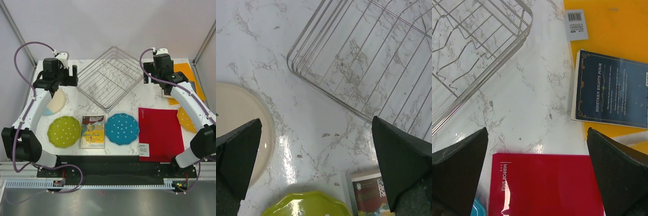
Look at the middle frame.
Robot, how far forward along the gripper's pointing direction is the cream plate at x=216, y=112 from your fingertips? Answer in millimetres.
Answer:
126 mm
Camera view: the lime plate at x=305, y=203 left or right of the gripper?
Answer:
left
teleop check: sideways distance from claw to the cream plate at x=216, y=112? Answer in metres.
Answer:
0.186 m left
